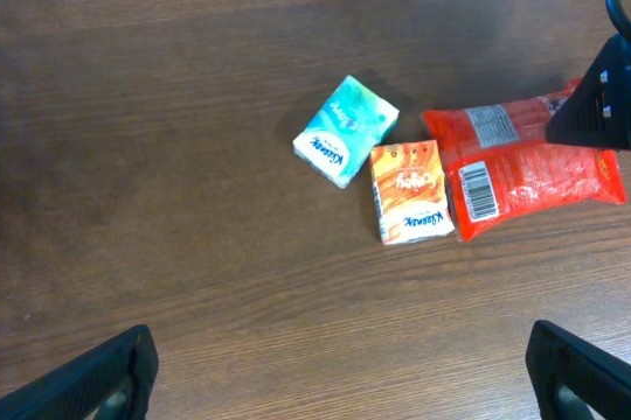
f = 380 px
the barcode @ (475,174) along-axis offset from the fingertips - 203 mm
fingertip distance (the red bag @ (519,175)) - 246 mm
the small orange snack packet lateral offset from jaws - 49 mm right
fingertips to the small orange snack packet along approach axis - 206 mm
